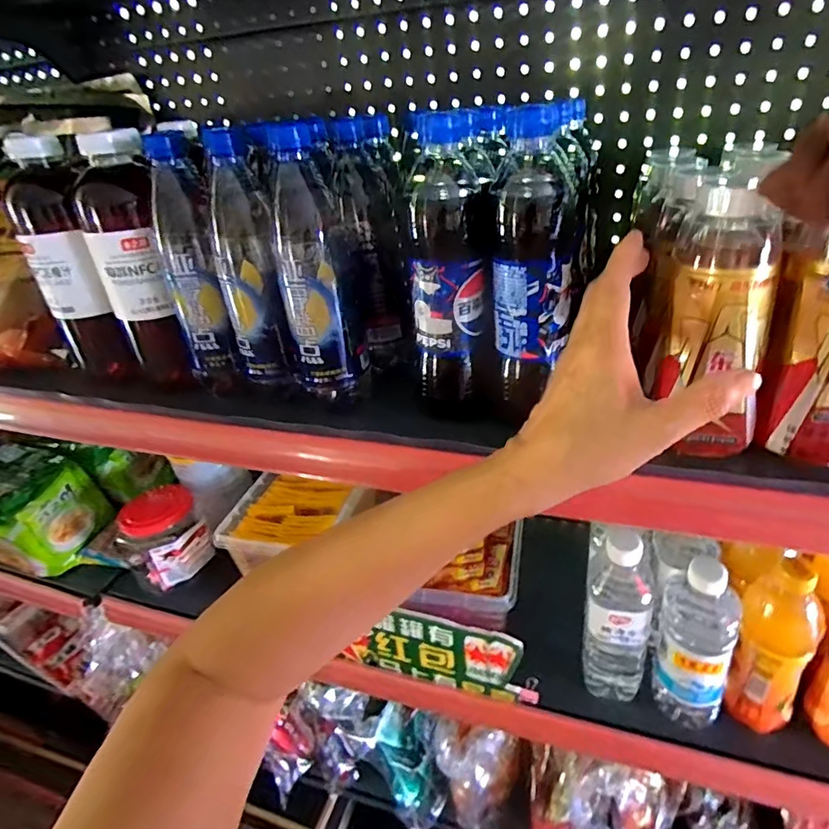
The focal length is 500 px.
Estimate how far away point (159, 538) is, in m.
0.658
